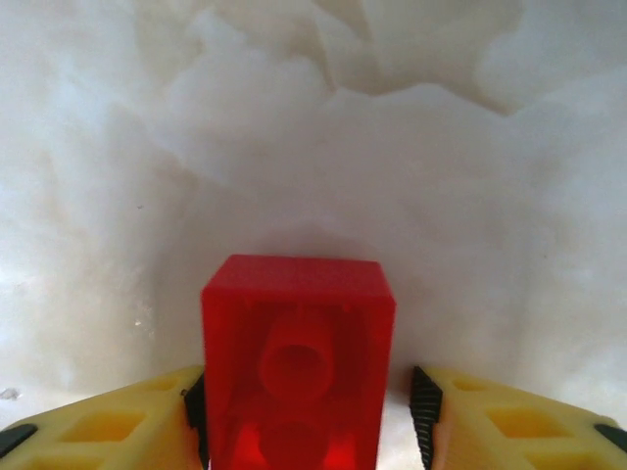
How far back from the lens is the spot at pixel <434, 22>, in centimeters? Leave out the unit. 7.1
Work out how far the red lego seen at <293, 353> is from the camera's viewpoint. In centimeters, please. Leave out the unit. 6.7
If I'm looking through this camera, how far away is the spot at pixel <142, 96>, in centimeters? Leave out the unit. 7.7
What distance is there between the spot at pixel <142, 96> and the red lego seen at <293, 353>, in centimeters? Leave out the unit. 5.9
